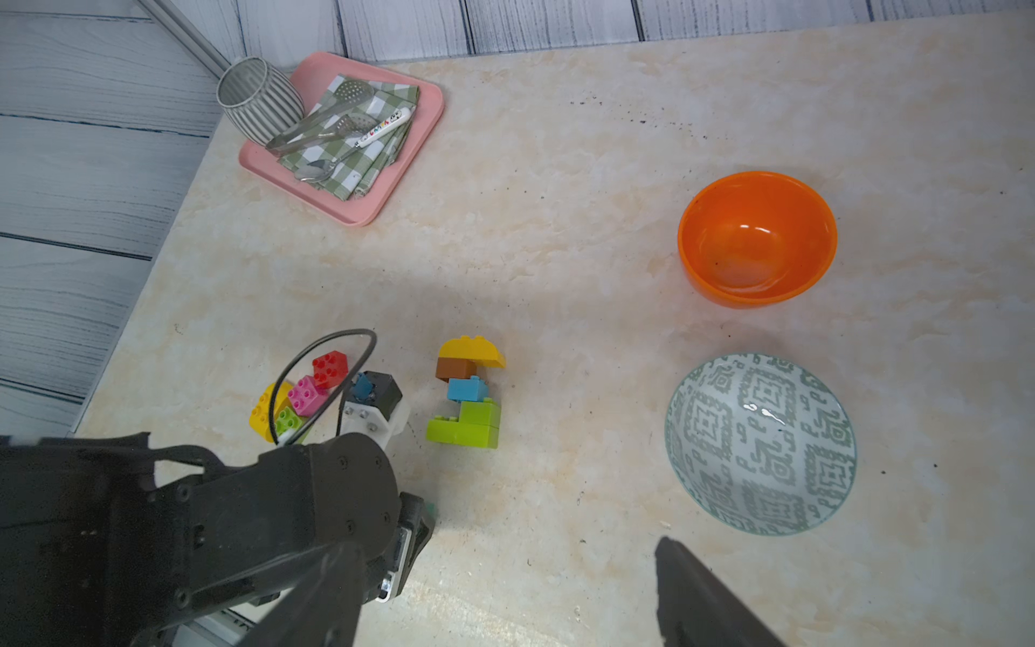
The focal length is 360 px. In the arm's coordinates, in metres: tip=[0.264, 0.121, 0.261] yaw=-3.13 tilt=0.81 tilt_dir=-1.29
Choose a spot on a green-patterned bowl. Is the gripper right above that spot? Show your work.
Green-patterned bowl: at (761, 443)
Where the gripper would land: (587, 492)
Error right in the picture: about 0.136 m
Error up in the picture: about 0.037 m
Picture right, in the arm's axes = (cos(yaw), sin(yaw)) = (cos(-3.13), sin(-3.13)) = (-1.000, -0.012)
Picture up, in the arm's axes = (-sin(yaw), cos(yaw)) = (0.012, -1.000)
Move = error right * picture right + error up * picture up = 0.136 * (-1.000, -0.012) + 0.037 * (0.012, -1.000) = (-0.136, -0.039) m
Goal = tip + move = (0.264, 0.121) + (-0.136, -0.039) = (0.128, 0.082) m
Length of the move = sqrt((-0.136)^2 + (-0.039)^2) = 0.141 m
Lined up (within 0.02 m)? 0.141 >= 0.02, so no
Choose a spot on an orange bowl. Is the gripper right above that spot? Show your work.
Orange bowl: at (757, 240)
Where the gripper would land: (587, 492)
Error right in the picture: about 0.157 m
Error up in the picture: about 0.195 m
Picture right, in the arm's axes = (cos(yaw), sin(yaw)) = (cos(-3.13), sin(-3.13)) = (-1.000, -0.012)
Picture up, in the arm's axes = (-sin(yaw), cos(yaw)) = (0.012, -1.000)
Move = error right * picture right + error up * picture up = 0.157 * (-1.000, -0.012) + 0.195 * (0.012, -1.000) = (-0.155, -0.197) m
Goal = tip + move = (0.264, 0.121) + (-0.155, -0.197) = (0.109, -0.076) m
Length of the move = sqrt((-0.155)^2 + (-0.197)^2) = 0.251 m
Lined up (within 0.02 m)? 0.251 >= 0.02, so no
